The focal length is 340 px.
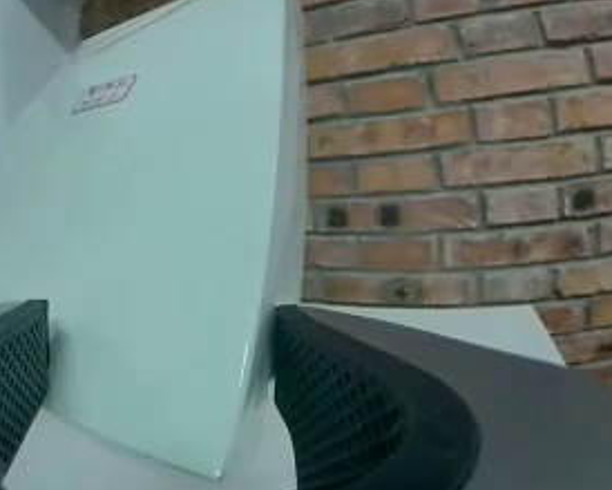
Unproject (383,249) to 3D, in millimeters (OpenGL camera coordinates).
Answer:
(115, -8, -548)

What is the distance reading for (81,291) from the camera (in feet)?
0.303

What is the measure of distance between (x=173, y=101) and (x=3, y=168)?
0.099 m

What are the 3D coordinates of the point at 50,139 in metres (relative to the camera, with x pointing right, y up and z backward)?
(-0.113, 0.042, -0.116)

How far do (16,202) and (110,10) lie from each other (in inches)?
25.41

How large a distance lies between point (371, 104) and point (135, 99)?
1.391ft

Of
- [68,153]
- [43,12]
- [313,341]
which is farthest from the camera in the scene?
[43,12]

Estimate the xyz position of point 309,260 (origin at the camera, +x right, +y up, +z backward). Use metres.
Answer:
(0.005, -0.025, -0.579)

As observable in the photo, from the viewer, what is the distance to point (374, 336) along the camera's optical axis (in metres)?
0.086

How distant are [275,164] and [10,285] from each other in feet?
0.343

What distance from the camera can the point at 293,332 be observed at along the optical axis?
9.3cm

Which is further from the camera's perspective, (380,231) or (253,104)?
(380,231)

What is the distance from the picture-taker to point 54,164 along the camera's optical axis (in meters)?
0.110

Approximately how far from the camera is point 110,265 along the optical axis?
95 millimetres

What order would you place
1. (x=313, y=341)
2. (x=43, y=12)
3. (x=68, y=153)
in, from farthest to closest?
(x=43, y=12)
(x=68, y=153)
(x=313, y=341)

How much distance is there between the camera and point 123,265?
0.096 metres

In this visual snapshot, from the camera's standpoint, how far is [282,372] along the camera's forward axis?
10.0 cm

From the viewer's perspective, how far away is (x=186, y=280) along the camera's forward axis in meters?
0.095

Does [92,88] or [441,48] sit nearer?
[92,88]

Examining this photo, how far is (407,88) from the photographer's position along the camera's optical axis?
0.464 metres

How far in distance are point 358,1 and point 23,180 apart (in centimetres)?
50.2

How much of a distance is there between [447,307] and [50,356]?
1.816ft

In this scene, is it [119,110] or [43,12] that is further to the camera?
[43,12]
